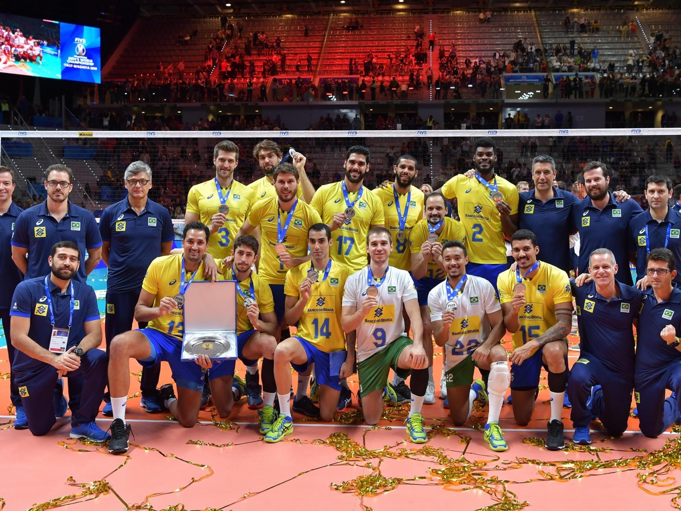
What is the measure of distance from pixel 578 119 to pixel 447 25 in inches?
459

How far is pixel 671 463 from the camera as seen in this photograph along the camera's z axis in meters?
4.94

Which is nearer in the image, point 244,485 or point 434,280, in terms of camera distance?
point 244,485

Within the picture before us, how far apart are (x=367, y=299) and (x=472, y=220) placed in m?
2.02

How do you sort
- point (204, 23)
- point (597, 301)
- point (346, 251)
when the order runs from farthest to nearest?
point (204, 23) → point (346, 251) → point (597, 301)

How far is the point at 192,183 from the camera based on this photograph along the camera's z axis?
56.8 ft

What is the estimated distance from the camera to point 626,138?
71.6 ft

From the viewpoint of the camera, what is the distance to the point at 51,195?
6050 mm

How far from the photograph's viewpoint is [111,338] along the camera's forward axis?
21.3ft

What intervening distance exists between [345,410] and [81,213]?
3296 millimetres

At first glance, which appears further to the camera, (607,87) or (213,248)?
(607,87)

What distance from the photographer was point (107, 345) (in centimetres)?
628

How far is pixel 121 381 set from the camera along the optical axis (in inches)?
221

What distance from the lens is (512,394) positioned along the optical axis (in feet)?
20.0

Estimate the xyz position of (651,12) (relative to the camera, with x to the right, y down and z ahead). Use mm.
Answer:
(16721, -13041, 33532)

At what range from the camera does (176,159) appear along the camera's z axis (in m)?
19.1

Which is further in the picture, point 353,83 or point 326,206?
point 353,83

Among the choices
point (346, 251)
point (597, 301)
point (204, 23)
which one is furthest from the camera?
point (204, 23)

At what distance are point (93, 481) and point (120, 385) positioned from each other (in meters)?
1.02

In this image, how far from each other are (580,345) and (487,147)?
7.98 ft

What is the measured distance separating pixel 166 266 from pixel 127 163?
14.9m

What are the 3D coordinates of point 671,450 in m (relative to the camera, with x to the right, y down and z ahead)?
(2.75, 1.62, 5.19)

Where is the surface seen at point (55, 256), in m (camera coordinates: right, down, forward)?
(-2.48, 0.01, 5.58)
